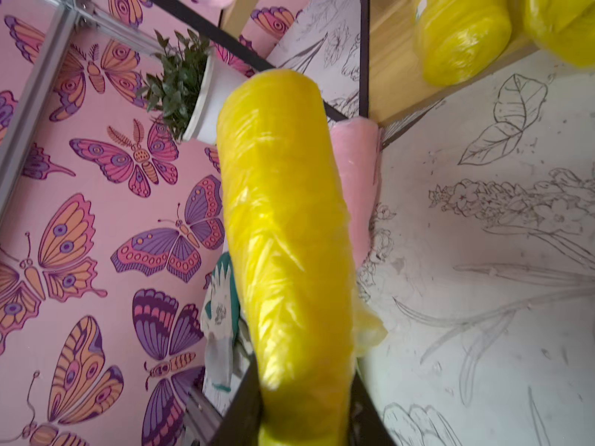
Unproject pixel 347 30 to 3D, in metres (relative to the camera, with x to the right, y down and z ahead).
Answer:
(0.073, -0.260, 0.358)

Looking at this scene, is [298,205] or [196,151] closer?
[298,205]

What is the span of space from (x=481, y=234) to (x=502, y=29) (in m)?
0.123

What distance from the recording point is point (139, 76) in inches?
24.07

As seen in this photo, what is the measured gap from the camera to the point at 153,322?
1.811 ft

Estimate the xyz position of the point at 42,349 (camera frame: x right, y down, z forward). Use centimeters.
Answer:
(-44.9, 20.8, 45.1)

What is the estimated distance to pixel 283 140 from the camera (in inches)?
3.46

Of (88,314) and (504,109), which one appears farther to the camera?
(88,314)

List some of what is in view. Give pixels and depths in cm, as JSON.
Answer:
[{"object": "yellow roll", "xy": [285, 231], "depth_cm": 7.6}]

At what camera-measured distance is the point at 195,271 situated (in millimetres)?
619

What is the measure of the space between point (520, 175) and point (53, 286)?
0.687 m

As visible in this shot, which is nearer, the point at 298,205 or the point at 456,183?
the point at 298,205

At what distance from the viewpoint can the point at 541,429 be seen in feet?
0.446

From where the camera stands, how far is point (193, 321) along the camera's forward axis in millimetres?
600

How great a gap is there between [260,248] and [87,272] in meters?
0.591

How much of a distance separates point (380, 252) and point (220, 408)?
0.399 meters

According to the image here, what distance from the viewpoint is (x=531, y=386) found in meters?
0.142

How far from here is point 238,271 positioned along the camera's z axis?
84mm
